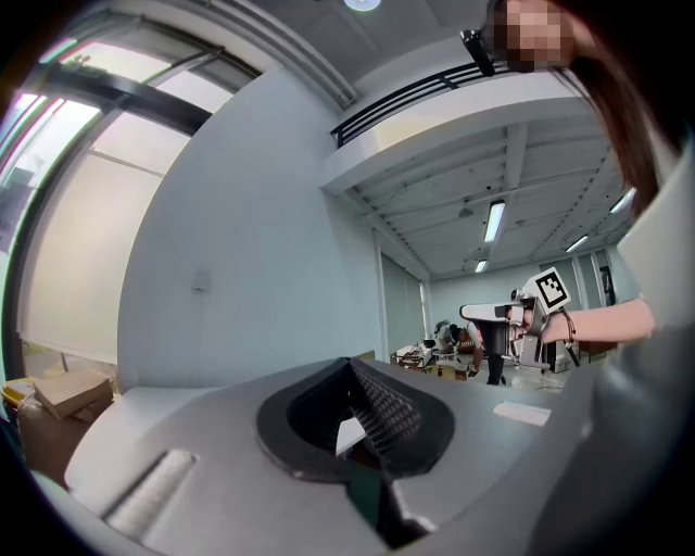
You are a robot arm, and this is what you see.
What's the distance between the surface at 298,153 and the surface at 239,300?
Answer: About 150.5 centimetres apart.
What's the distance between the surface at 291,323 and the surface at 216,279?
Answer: About 54.4 centimetres apart.
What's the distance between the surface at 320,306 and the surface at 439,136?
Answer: About 171.5 centimetres apart.
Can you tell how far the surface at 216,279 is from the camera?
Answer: The surface at 216,279 sits about 73.2 centimetres away.
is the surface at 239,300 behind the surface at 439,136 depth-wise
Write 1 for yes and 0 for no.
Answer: 0
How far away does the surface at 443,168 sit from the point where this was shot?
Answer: I'd say 154.1 centimetres.
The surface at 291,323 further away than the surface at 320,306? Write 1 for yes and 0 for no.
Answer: 0
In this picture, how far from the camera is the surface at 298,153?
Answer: Its depth is about 139.0 centimetres.
